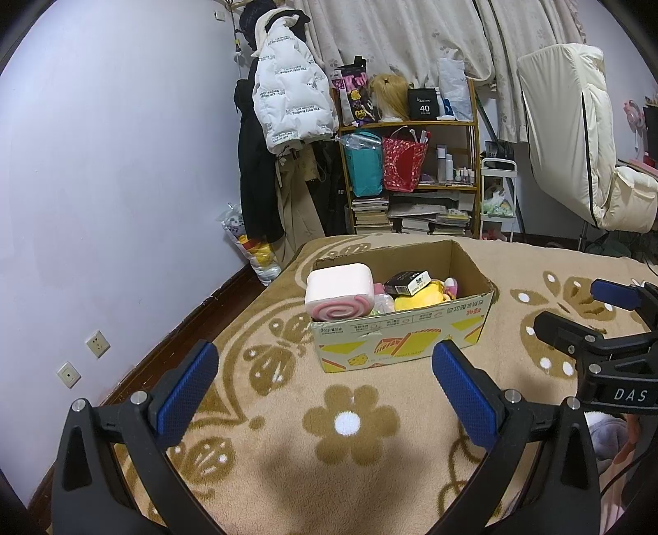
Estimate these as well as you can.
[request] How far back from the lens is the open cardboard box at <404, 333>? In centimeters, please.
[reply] ~30.4 centimeters.
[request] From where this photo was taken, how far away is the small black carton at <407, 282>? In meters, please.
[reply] ~0.359 meters.
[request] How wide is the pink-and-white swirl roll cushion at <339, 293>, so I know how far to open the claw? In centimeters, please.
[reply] ~7.7 centimeters.
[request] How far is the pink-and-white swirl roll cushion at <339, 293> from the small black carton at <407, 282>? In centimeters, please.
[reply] ~13.4 centimeters.
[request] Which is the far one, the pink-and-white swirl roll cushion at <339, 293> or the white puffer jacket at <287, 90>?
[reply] The white puffer jacket.
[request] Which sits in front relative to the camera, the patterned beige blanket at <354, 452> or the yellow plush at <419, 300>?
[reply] The patterned beige blanket.
